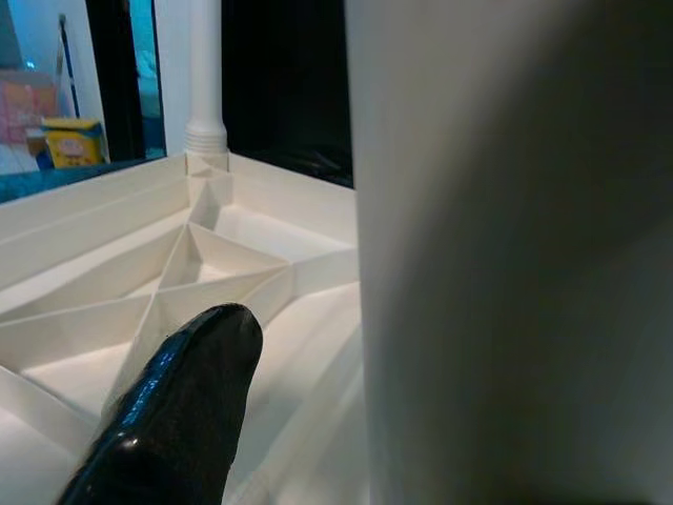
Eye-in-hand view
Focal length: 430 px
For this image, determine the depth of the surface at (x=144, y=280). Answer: 30.2 centimetres
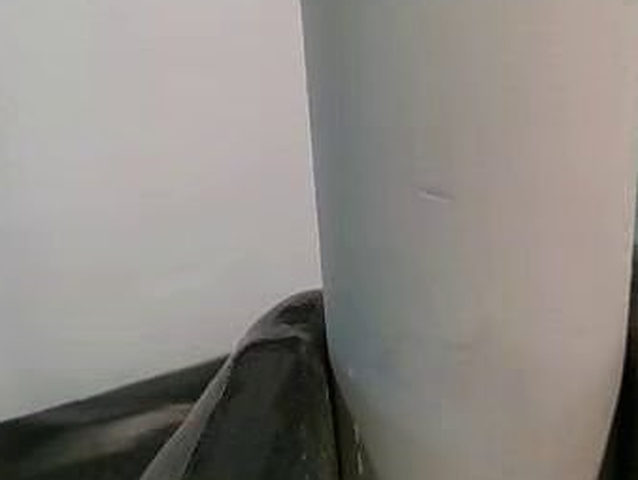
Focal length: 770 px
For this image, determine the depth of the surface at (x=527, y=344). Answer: 6.8 centimetres
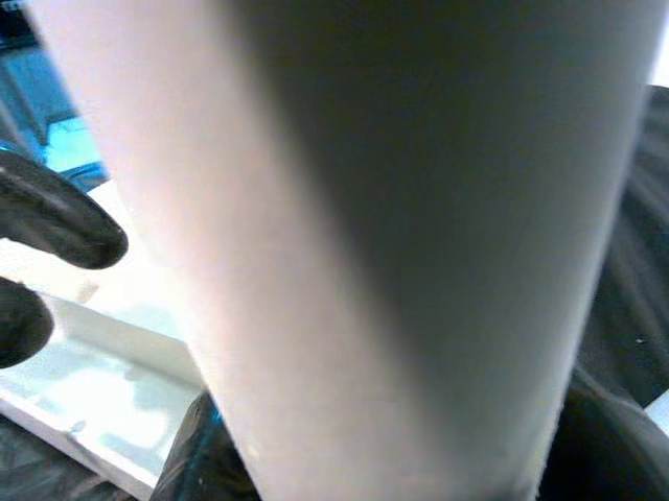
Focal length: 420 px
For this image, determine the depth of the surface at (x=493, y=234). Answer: 4.7 centimetres
